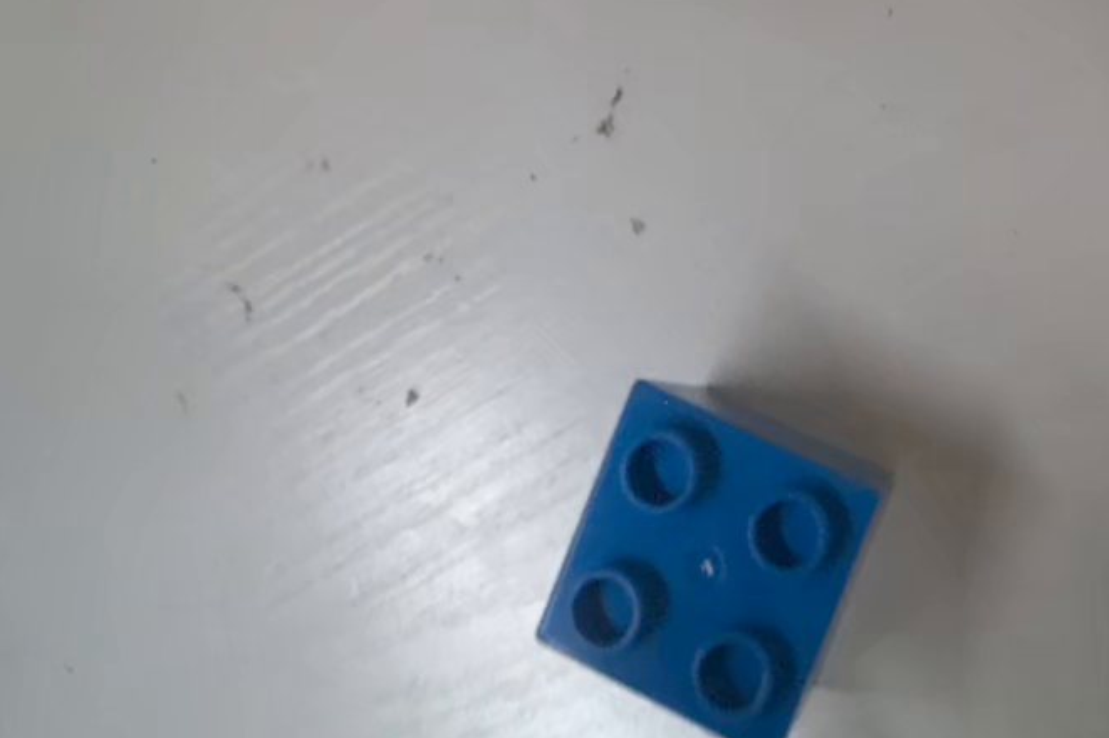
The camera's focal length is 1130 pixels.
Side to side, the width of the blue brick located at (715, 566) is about 30 millimeters.
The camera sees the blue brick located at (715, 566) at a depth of 126 millimeters.
